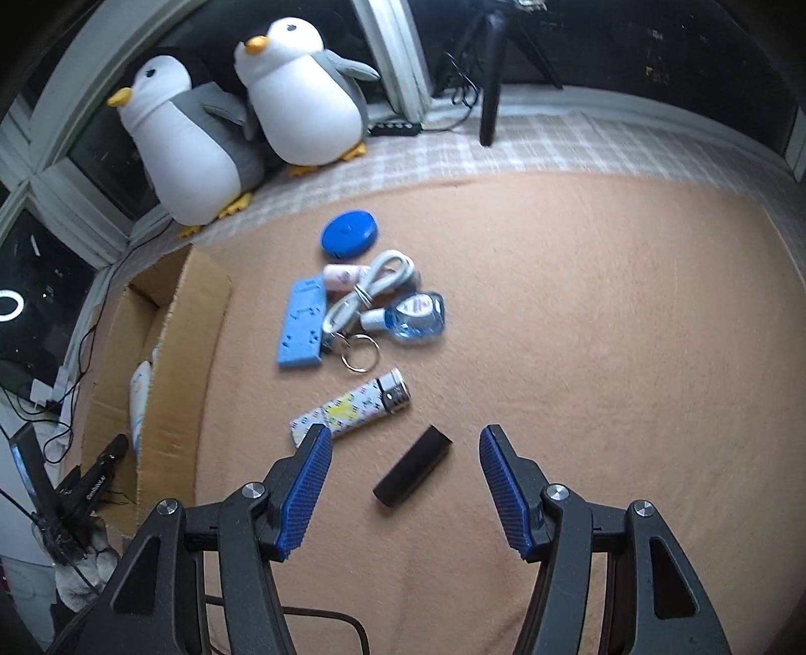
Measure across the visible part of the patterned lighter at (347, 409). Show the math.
Real span ≈ 2.2 cm
Endpoints: (341, 396), (356, 427)
Span in pixels = √((356 - 341)² + (427 - 396)²) = 34 px
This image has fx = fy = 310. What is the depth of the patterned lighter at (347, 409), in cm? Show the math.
Depth = focal length × real span / span in pixels = 310 × 2.2 / 34 = 20.1 cm
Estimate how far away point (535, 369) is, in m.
0.18
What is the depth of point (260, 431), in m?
0.21
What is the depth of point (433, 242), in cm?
23.4
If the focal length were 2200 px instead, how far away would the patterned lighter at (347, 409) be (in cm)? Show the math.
Depth = focal length × real span / span in pixels = 2200 × 2.2 / 34 = 142.4 cm
